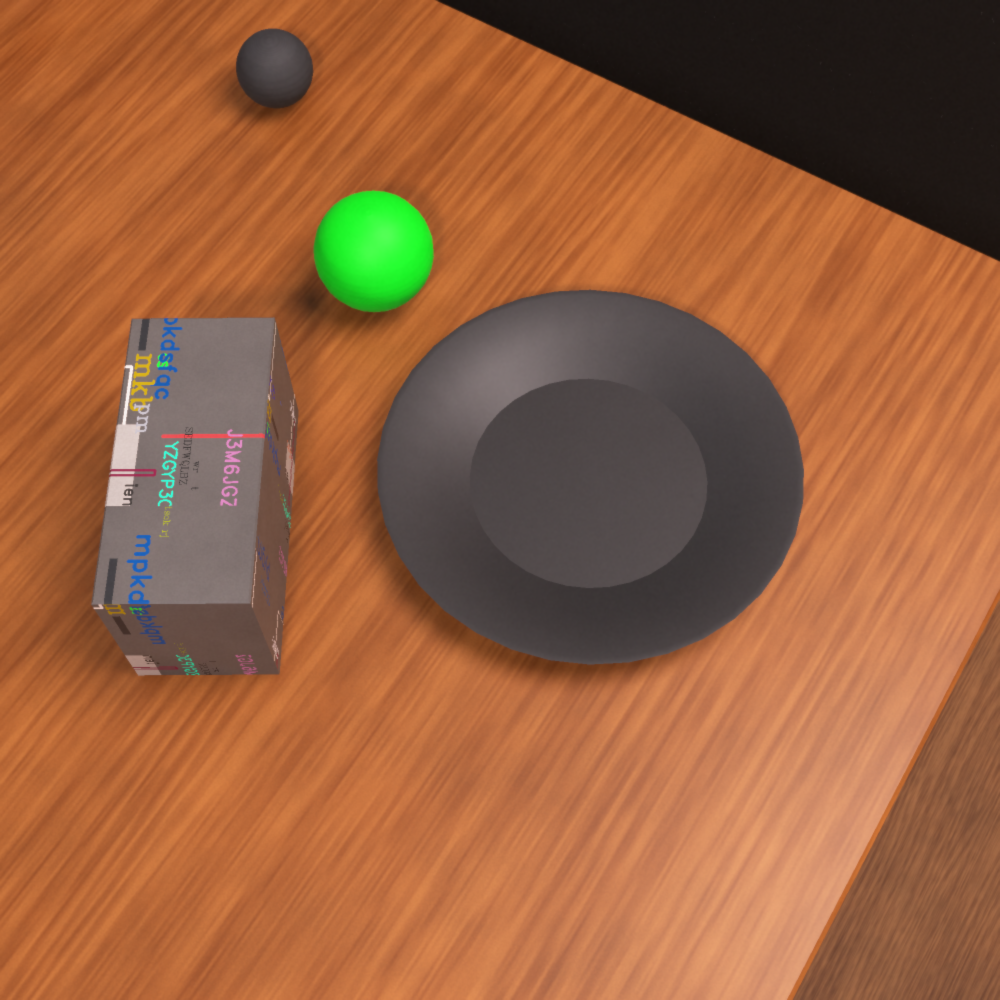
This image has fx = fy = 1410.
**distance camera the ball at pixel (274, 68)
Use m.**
0.717

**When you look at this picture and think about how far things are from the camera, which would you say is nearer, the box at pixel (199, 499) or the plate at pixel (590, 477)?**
box

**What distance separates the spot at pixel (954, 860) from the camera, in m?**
1.191

